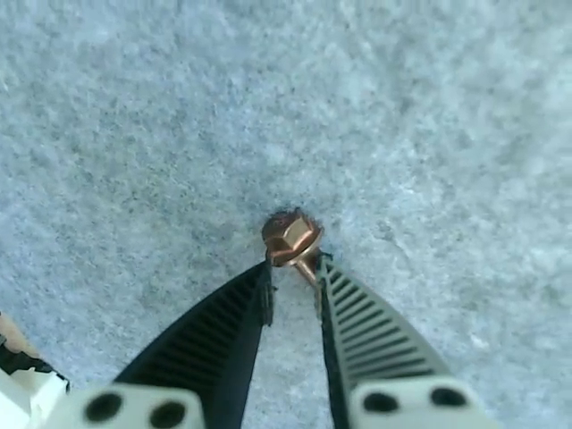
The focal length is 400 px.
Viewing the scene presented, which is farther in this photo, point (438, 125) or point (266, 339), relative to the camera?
point (266, 339)

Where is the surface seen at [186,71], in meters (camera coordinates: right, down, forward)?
(-0.026, -0.038, 0.107)

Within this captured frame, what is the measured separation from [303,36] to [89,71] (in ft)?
0.204

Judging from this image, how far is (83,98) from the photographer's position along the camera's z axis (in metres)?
0.119

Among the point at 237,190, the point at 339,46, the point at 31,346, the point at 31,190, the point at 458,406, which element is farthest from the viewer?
the point at 31,346

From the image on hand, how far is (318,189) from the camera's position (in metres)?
0.115

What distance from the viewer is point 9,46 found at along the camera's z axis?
0.380 feet

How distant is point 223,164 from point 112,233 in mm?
55

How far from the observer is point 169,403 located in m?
0.074

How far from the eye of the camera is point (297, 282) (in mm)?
135

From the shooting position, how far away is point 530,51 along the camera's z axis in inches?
3.40

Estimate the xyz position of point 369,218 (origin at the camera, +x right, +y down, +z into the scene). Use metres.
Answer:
(0.024, 0.001, 0.116)

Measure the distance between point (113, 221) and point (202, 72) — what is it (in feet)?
0.211

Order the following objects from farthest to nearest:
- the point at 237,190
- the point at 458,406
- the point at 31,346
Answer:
the point at 31,346 > the point at 237,190 > the point at 458,406

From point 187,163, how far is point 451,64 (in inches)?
2.98

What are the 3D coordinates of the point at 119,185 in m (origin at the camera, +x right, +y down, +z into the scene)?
(-0.054, -0.009, 0.132)

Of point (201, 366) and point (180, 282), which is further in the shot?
point (180, 282)

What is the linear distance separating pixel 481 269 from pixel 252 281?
0.216 feet

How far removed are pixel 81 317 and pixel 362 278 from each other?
123mm

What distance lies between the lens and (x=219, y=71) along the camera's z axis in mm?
105

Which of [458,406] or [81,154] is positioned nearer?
[458,406]

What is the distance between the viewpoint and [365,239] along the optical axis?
12.0 cm

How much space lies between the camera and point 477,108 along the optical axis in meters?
0.095
